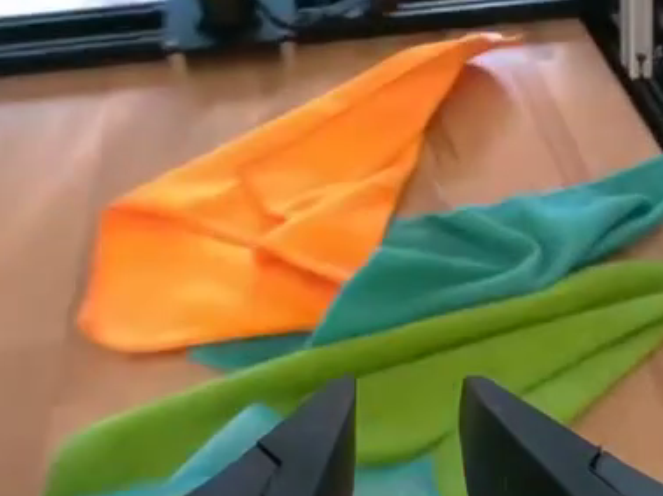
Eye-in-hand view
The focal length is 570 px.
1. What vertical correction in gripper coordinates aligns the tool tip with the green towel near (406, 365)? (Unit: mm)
The up/down move of the end effector in its own frame that lines it up with the green towel near (406, 365) is 98 millimeters down.
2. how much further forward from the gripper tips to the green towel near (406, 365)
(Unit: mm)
Along the tool axis, the green towel near (406, 365) sits beyond the tool tip by 222 millimeters.
